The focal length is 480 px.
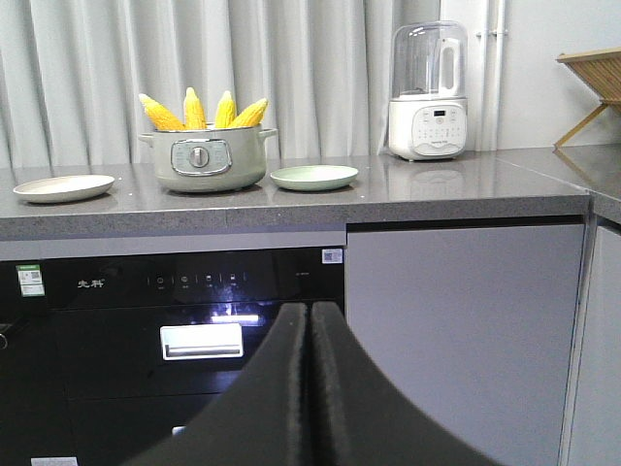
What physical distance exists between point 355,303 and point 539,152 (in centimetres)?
77.9

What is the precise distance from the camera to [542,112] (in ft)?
4.64

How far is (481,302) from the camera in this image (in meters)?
0.95

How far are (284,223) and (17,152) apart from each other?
3.538ft

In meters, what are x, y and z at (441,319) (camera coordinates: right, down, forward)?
(0.252, 0.204, 0.957)

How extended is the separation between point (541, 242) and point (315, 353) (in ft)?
3.03

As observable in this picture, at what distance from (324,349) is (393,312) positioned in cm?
90.7

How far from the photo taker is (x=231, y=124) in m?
1.07

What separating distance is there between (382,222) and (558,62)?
0.82 meters

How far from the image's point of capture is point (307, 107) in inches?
57.71

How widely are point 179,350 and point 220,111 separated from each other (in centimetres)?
55.1

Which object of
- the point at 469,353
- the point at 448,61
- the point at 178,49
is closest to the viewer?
the point at 469,353

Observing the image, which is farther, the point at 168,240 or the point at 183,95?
the point at 183,95

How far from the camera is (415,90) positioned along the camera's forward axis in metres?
1.37

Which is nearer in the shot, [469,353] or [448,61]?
[469,353]

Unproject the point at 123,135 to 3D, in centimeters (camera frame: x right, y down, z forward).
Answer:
(-59.4, -25.5, 150.3)

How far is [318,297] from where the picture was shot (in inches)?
38.12

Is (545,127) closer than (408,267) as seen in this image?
No

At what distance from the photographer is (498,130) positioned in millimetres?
1490

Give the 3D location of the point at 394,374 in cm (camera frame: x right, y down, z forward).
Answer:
(16.8, 32.9, 100.8)

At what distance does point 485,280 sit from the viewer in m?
0.94

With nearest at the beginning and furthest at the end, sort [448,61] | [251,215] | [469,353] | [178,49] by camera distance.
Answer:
[251,215]
[469,353]
[448,61]
[178,49]

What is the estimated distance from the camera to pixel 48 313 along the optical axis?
96.0cm
